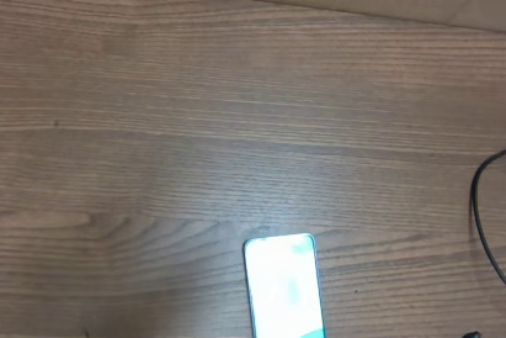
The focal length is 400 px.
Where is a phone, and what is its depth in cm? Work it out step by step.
Location: (282, 264)
Edges: (252, 316), (320, 309)
Size in the image = sqrt((320 - 252)**2 + (316 - 309)**2) = 68 px
Real size ~ 7.3 cm
Distance = focal length * real size / size in the image = 400 * 7.3 / 68 = 42.9 cm
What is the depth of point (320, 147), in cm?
44.7
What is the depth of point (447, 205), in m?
0.462
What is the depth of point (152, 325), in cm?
40.7
